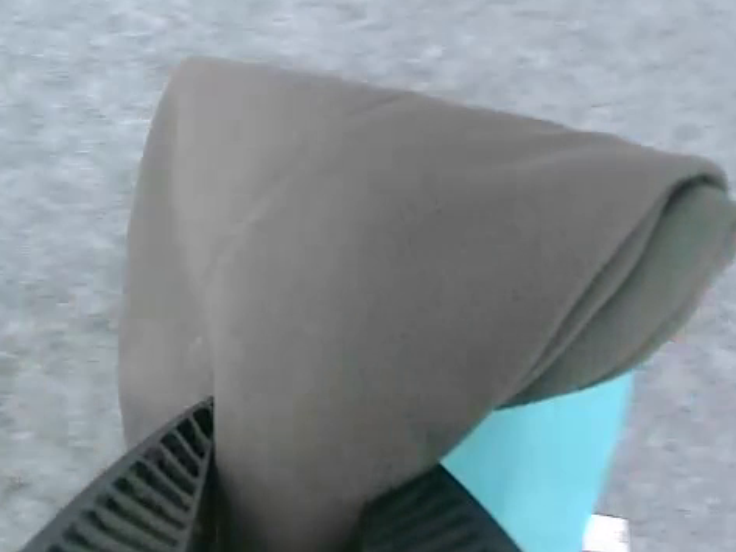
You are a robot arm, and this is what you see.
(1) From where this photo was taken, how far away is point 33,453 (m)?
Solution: Roughly 0.252 meters.
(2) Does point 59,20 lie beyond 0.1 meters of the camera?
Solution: Yes.
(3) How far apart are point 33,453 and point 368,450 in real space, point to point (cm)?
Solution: Roughly 19.2 centimeters.
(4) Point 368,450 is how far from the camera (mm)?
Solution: Roughly 109 millimeters.
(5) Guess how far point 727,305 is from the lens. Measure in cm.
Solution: Roughly 37.1 centimeters.
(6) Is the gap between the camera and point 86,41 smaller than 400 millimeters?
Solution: Yes.
